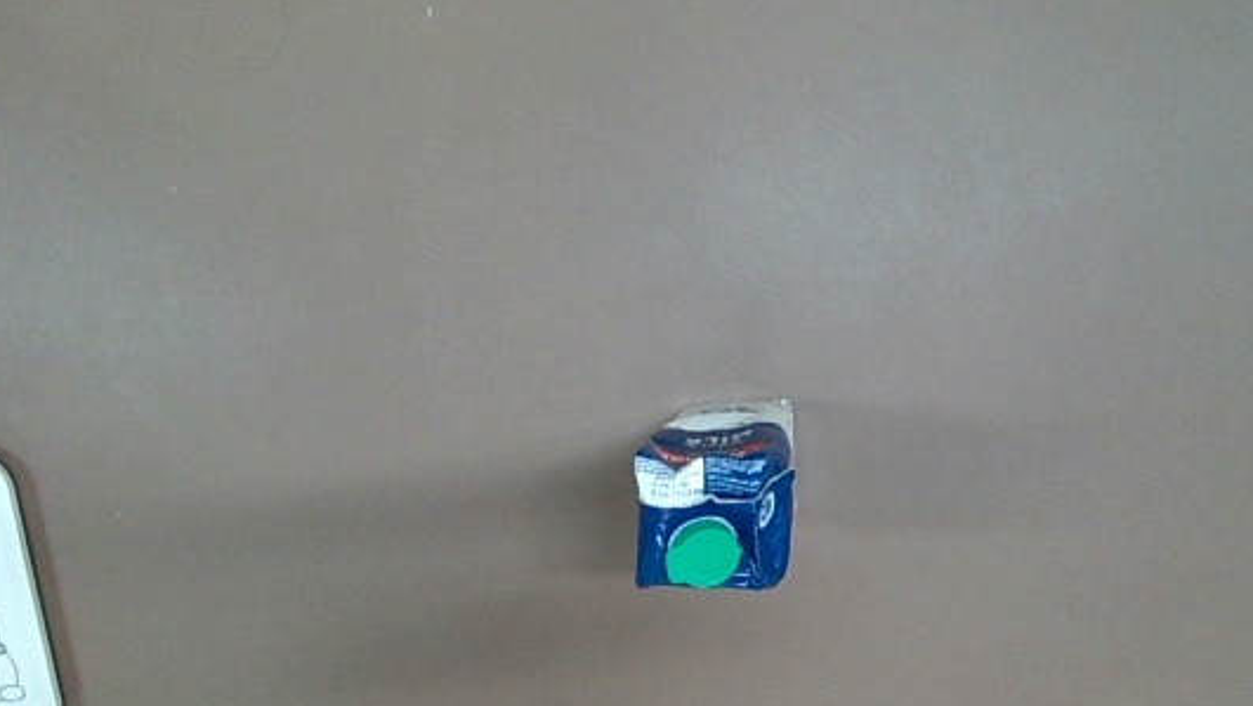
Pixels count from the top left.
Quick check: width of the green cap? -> ~1.4 in
